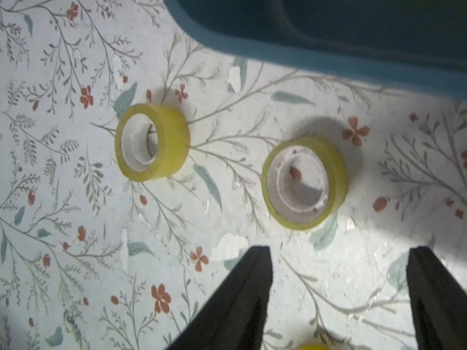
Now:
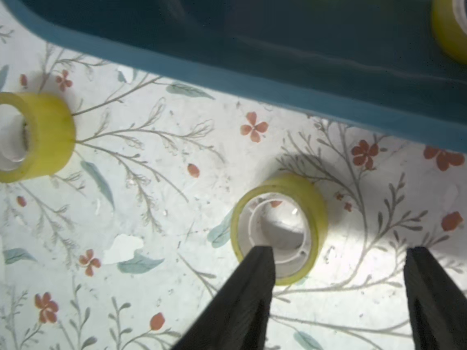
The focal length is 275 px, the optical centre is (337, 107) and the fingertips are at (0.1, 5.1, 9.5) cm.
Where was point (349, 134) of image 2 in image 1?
[458, 137]
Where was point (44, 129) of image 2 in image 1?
[168, 135]
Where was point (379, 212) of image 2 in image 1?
out of view
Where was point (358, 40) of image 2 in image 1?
[466, 40]
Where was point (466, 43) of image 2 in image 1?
out of view
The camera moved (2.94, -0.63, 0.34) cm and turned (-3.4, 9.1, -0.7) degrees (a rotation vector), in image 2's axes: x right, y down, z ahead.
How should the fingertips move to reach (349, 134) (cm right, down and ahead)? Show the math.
In image 1: (458, 137)
Lens distortion: small
Corrected for the turn = (458, 137) rotated by (3.4, -9.1, 0.7) degrees = (408, 121)
Parallax in x = 408 - 349 = 59 px
Pixels from centre = 408 - 337 = 71 px
Depth = (focal length * move right - pixels from centre * move ahead) / parallax = (275 * 2.94 - 71 * 0.34) / 59 = (808.5 - 24.14) / 59 = 784.36 / 59 = 13.3 cm
Right of the camera = (x - centre x) * depth / focal length = (349 - 337) * 13.3 / 275 = 0.6 cm
Down from the camera = (y - centre y) * depth / focal length = (134 - 107) * 13.3 / 275 = 1.3 cm
Offset = (right, down, depth) - fingertips = (0.6, 1.3, 13.3) - (0.1, 5.1, 9.5) = (0.5, -3.8, 3.8) cm
Between the fingers? no
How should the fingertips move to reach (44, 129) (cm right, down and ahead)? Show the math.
In image 1: (168, 135)
Lens distortion: small
Corrected for the turn = (168, 135) rotated by (3.4, -9.1, 0.7) degrees = (101, 118)
Parallax in x = 101 - 44 = 57 px
Pixels from centre = 101 - 337 = -236 px
Depth = (focal length * move right - pixels from centre * move ahead) / parallax = (275 * 2.94 - (-236) * 0.34) / 57 = (808.5 - (-80.24)) / 57 = 888.74 / 57 = 15.6 cm
Right of the camera = (x - centre x) * depth / focal length = (44 - 337) * 15.6 / 275 = -16.6 cm
Down from the camera = (y - centre y) * depth / focal length = (129 - 107) * 15.6 / 275 = 1.2 cm
Offset = (right, down, depth) - fingertips = (-16.6, 1.2, 15.6) - (0.1, 5.1, 9.5) = (-16.7, -3.9, 6.1) cm
Between the fingers? no
